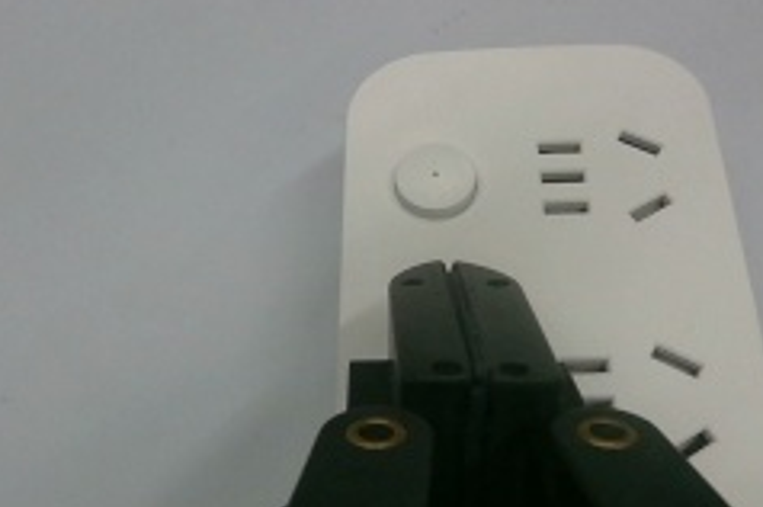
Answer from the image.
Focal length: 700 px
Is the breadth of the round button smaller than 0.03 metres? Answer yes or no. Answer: yes
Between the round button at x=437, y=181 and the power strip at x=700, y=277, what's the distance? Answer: approximately 0.048 metres
